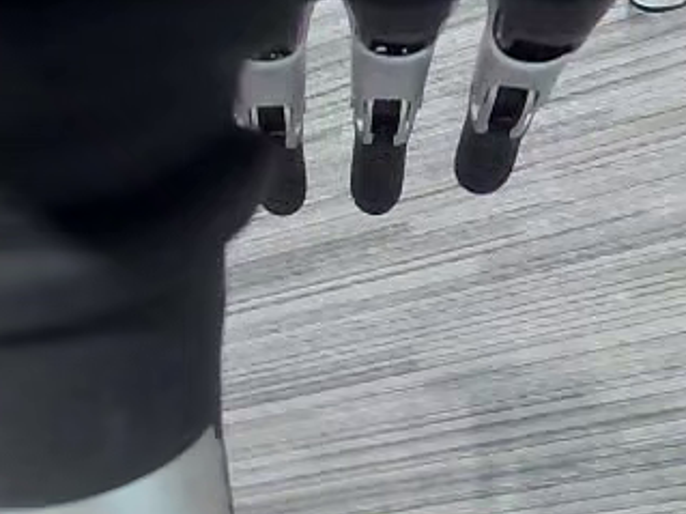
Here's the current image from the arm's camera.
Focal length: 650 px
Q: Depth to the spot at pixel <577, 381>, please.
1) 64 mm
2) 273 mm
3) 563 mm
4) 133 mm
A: 3)
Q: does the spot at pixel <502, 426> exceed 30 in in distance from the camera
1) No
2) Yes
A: 1)
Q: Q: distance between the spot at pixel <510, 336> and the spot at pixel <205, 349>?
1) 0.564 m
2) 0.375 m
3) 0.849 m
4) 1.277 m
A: 1)
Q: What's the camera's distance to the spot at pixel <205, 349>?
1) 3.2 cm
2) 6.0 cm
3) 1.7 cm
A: 2)
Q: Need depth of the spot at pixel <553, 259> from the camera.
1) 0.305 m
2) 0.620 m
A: 2)
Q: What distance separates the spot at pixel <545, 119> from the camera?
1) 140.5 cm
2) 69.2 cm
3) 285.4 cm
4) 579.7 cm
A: 2)
